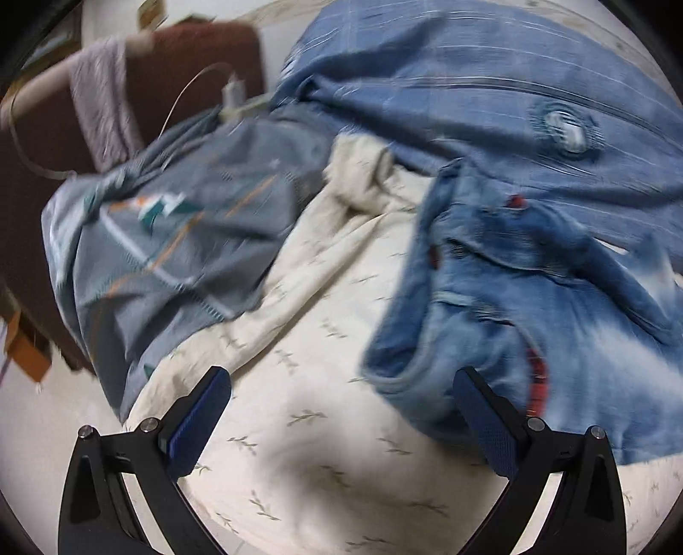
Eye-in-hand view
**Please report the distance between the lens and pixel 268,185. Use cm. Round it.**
27 cm

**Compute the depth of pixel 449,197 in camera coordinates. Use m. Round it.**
0.30 m

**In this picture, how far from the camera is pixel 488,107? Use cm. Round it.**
29 cm

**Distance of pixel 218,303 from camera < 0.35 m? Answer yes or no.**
yes

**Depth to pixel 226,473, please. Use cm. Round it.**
14 cm

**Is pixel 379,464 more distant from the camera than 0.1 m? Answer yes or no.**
yes

